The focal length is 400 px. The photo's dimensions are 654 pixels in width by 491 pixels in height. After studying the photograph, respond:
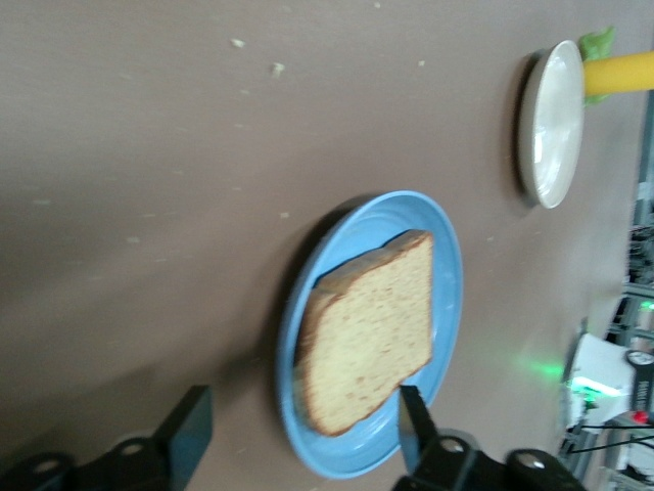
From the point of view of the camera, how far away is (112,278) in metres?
0.165

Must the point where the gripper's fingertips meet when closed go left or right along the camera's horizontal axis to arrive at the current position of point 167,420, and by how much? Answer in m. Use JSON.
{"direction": "left", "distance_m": 0.042}

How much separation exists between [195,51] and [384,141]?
0.488ft

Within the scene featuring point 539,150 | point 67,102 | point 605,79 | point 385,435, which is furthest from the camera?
point 605,79

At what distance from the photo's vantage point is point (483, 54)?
0.381 m

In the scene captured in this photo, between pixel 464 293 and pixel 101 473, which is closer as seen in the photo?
pixel 101 473

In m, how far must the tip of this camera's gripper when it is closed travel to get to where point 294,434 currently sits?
0.080

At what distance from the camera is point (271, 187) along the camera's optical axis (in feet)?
0.718

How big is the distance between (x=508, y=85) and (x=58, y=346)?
1.529ft

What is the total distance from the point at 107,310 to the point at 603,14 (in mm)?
882

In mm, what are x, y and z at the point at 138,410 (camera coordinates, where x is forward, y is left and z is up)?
(181, 88, -74)

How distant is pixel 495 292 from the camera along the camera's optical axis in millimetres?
490

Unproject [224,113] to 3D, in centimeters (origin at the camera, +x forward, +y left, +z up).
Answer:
(19.2, 5.2, 6.7)

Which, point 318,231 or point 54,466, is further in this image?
point 318,231

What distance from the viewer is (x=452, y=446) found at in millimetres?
108

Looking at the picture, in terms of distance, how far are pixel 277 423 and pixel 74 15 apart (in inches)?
9.01

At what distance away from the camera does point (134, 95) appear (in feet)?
0.530

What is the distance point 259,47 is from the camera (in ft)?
0.659

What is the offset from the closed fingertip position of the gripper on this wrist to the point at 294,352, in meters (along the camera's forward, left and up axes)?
(0.058, 0.010, 0.005)

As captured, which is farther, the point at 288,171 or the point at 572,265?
the point at 572,265

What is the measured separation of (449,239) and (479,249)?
0.440 feet

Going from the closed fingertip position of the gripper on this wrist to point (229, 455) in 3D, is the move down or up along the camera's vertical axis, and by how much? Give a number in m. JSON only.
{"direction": "down", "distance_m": 0.054}

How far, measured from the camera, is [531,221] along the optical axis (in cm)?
55.5

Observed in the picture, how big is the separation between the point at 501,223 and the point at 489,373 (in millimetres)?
200

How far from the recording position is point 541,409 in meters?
0.768

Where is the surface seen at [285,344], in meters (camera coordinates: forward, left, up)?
(0.214, 0.024, -0.051)

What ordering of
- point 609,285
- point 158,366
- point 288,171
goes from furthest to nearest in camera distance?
point 609,285 → point 288,171 → point 158,366
